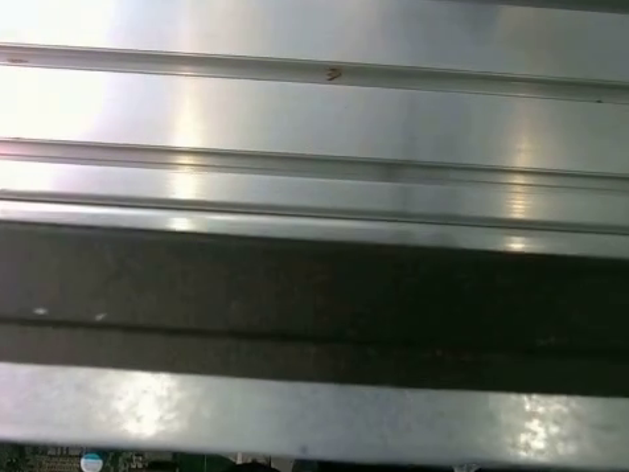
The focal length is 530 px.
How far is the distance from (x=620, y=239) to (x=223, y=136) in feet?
0.58

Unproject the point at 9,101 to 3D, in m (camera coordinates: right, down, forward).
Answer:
(-0.130, -0.057, 0.224)

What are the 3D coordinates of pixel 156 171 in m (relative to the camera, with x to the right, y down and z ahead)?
(-0.068, -0.028, 0.228)

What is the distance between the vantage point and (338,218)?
229 millimetres

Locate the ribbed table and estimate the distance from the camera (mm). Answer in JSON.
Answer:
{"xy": [336, 36], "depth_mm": 224}

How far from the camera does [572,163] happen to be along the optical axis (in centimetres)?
22.4

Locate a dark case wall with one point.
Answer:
(336,300)

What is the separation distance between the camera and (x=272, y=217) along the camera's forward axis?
228mm

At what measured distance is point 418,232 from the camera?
226 millimetres

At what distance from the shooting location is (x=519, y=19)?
0.730ft

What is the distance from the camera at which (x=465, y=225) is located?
0.747ft

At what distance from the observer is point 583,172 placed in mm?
223

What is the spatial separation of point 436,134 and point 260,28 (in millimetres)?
88

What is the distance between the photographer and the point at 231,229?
22.4 cm

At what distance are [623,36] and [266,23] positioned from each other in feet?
0.51

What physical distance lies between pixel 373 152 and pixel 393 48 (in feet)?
0.15
